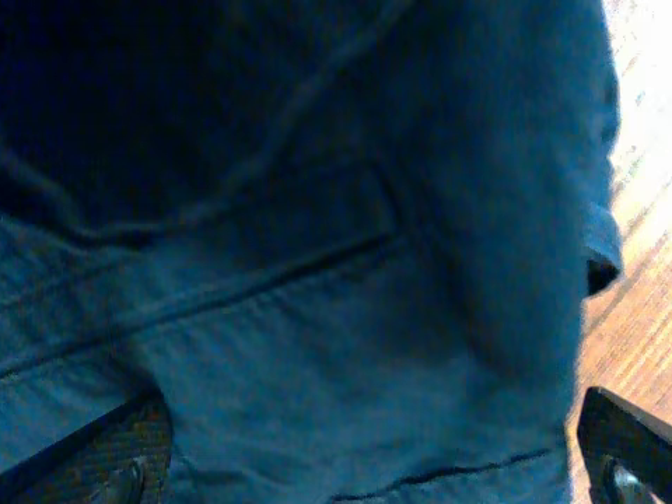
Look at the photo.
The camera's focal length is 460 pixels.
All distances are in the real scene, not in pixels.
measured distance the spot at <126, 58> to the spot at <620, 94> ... 0.123m
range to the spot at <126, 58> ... 0.111m
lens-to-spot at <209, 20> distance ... 0.107m
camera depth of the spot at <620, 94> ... 0.111m
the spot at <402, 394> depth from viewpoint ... 0.110m
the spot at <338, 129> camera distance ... 0.103m
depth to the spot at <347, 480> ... 0.121m
